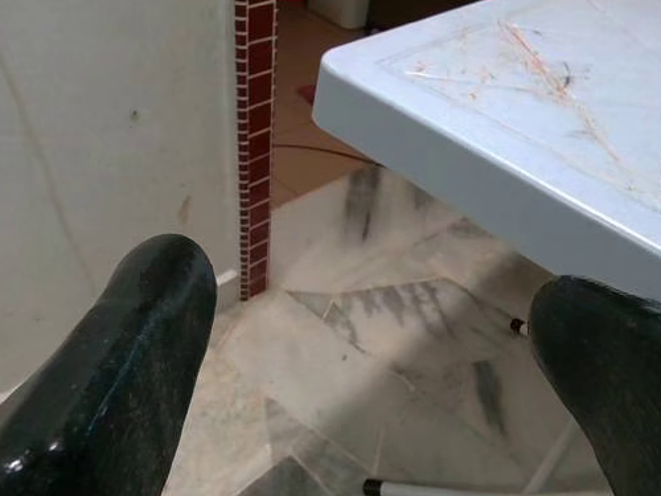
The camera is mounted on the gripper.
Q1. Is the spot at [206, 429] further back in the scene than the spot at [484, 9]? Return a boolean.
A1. True

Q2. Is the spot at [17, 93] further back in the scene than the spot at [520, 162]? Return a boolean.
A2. True

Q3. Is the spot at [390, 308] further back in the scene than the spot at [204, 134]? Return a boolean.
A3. True

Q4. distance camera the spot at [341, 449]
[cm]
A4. Roughly 89.1 centimetres.

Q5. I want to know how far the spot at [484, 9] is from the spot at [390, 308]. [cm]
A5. Roughly 73.8 centimetres.

